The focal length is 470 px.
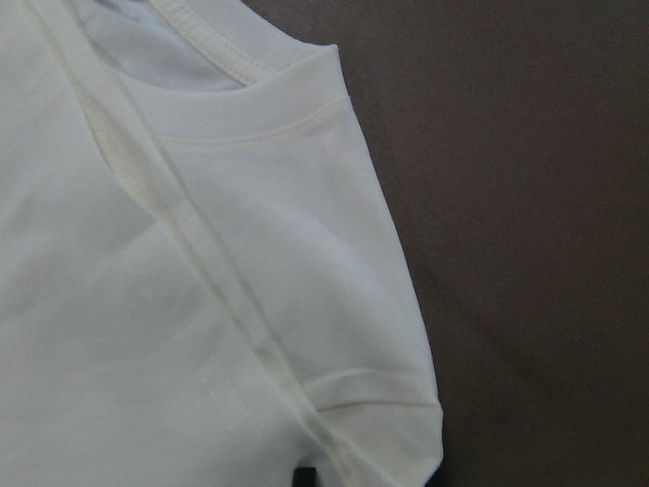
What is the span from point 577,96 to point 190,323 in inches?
6.53

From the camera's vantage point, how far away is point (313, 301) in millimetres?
164

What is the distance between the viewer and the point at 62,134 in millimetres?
183

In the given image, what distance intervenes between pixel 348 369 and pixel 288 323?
0.026m

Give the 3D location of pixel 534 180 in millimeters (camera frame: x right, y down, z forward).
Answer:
(76, -23, 171)

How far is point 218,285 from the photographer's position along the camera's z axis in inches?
6.59

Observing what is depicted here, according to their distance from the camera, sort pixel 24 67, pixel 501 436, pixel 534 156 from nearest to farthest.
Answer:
1. pixel 501 436
2. pixel 534 156
3. pixel 24 67

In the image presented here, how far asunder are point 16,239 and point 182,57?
95mm

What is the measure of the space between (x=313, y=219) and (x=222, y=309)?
0.046 meters

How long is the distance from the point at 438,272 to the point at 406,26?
100 mm

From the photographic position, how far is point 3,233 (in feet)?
0.583

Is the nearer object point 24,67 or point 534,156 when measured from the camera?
point 534,156

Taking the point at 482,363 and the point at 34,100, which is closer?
the point at 482,363

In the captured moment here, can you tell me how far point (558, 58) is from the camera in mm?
181

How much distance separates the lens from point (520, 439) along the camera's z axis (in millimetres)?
152

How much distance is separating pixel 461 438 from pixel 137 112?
0.552 ft

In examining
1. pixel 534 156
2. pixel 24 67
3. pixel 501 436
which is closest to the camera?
pixel 501 436

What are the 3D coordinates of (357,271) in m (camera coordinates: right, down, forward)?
(0.011, 0.010, 0.166)

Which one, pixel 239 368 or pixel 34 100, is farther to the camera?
pixel 34 100

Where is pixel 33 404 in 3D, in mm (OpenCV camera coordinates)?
(-101, 56, 162)

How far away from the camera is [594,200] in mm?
168

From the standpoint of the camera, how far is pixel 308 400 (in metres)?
0.157

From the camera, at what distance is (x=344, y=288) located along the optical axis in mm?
164
